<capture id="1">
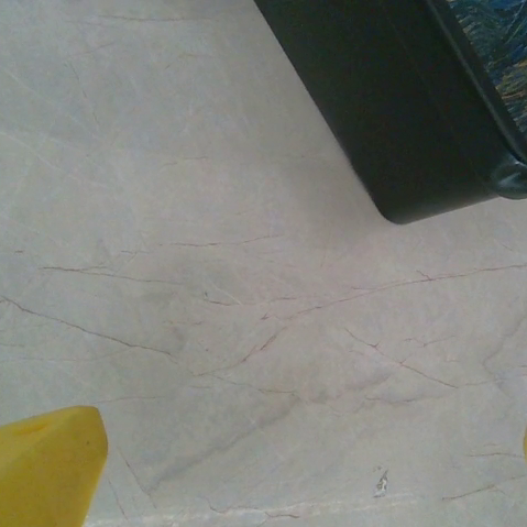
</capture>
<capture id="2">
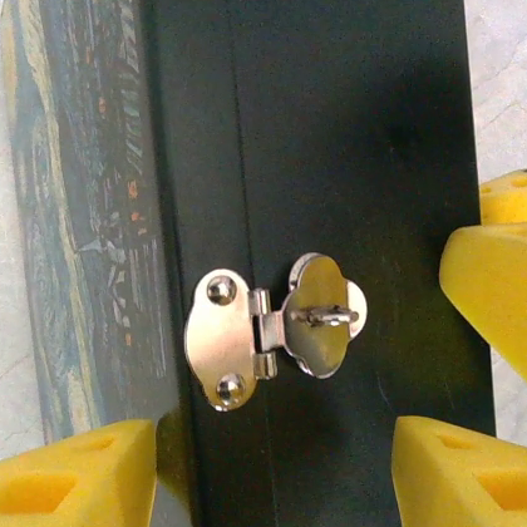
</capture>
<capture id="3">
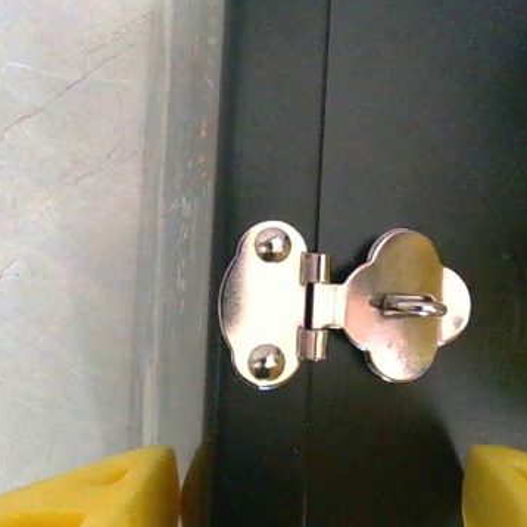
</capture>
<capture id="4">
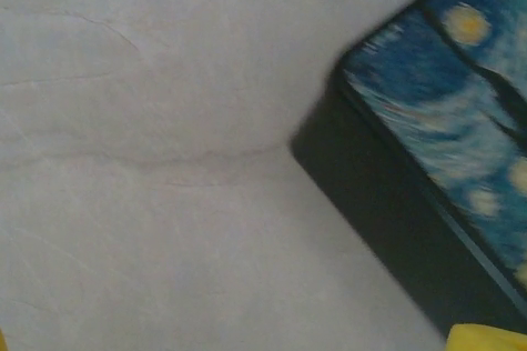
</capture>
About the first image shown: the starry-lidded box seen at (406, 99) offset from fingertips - Right by 2.8 cm / up by 6.0 cm / forward by 6.9 cm.
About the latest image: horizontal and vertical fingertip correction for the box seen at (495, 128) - Right by 10.0 cm / up by 2.1 cm.
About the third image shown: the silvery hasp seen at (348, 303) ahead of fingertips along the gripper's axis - 0.5 cm.
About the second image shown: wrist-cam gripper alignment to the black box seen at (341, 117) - Right by 1.4 cm / up by 5.3 cm.
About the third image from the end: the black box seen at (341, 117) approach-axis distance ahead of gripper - 3.7 cm.
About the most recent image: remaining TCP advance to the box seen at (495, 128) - 8.3 cm.
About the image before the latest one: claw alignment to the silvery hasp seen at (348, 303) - Right by 0.4 cm / up by 2.9 cm.
